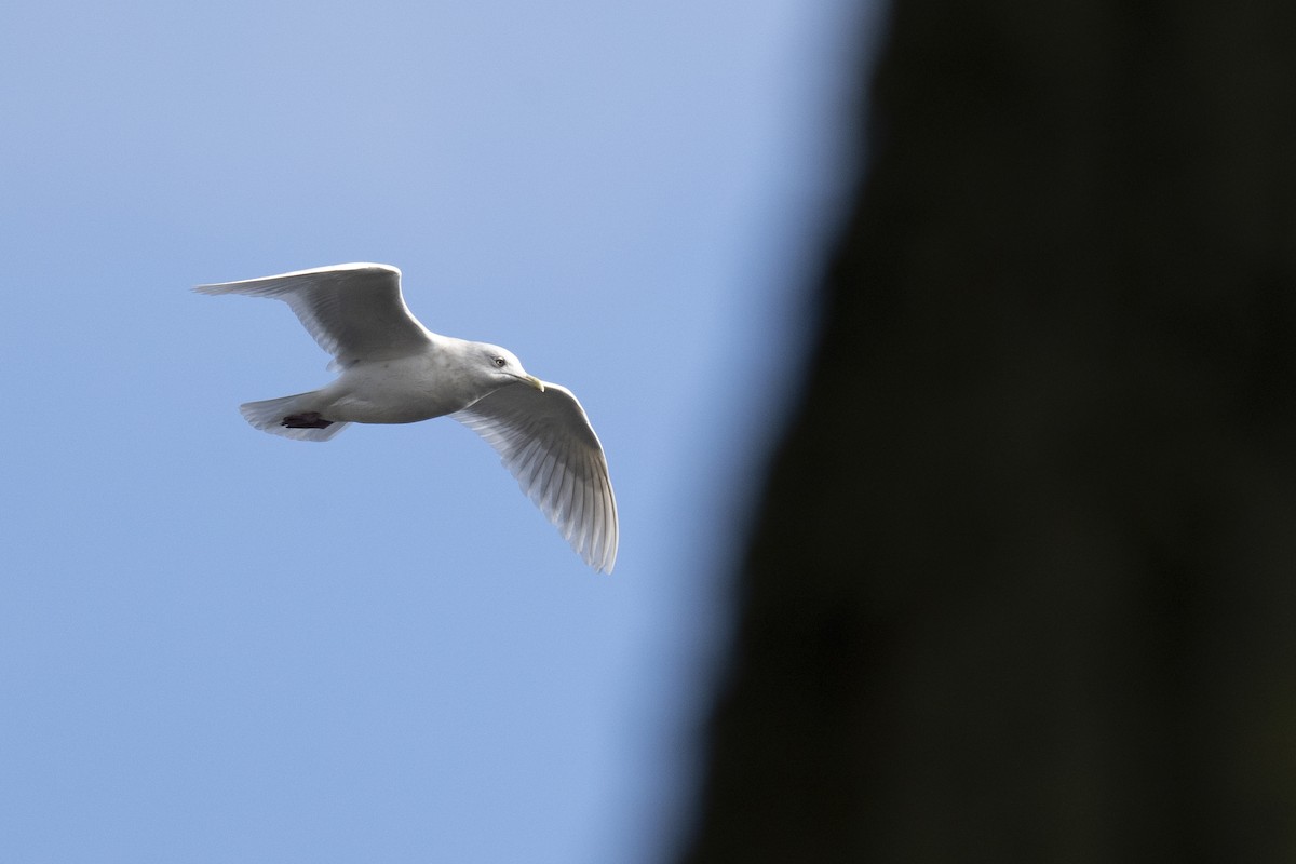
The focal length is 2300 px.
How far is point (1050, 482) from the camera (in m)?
1.80
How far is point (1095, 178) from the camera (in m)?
1.82
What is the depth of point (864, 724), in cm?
180.2
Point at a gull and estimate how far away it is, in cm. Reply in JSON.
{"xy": [439, 388], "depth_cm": 427.8}
